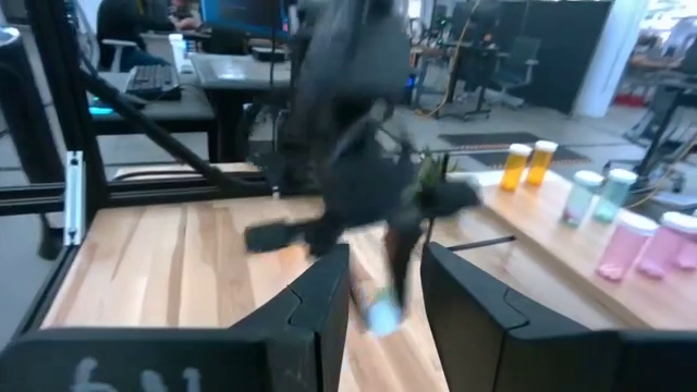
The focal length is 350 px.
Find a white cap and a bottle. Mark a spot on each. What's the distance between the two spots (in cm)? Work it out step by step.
White cap: at (621, 174), depth ≈ 41.6 cm
Bottle: at (586, 179), depth ≈ 40.4 cm
Offset across the image ≈ 5.1 cm
Depth offset = 41.6 − 40.4 = 1.2 cm
Total distance = √(offset across the image² + depth offset²) = √(5.1² + 1.2²) = 5.2 cm
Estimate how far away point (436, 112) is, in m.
4.932
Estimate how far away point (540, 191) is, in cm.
50.6
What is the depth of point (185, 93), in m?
1.152
